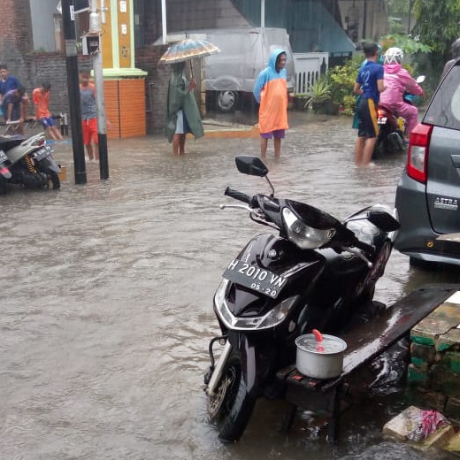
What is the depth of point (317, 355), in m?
2.99
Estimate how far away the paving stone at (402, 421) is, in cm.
318.4
